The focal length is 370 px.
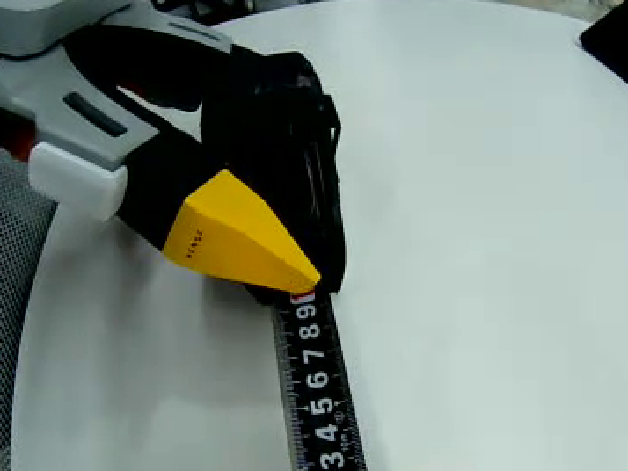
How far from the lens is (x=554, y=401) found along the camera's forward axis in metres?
0.118

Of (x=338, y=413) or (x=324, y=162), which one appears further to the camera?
(x=324, y=162)

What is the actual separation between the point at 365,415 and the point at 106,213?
117mm

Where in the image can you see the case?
(292, 137)

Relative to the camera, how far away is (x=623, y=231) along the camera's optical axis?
159 mm

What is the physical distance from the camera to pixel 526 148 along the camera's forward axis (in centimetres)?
20.4

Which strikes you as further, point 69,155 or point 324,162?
point 324,162

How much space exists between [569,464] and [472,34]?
39.4cm

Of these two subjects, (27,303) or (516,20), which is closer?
(27,303)

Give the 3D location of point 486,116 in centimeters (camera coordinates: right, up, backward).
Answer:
(11.4, 8.7, -23.0)

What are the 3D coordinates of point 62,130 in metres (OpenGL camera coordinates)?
(-0.077, 0.037, -0.094)

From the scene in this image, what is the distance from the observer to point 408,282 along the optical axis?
0.534 feet

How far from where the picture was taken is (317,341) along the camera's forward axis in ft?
0.398

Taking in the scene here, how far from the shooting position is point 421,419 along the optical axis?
125mm

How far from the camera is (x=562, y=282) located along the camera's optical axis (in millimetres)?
149

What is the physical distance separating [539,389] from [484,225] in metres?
0.085

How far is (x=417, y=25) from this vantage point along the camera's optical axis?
13.98 inches

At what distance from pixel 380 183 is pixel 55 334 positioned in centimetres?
20.7
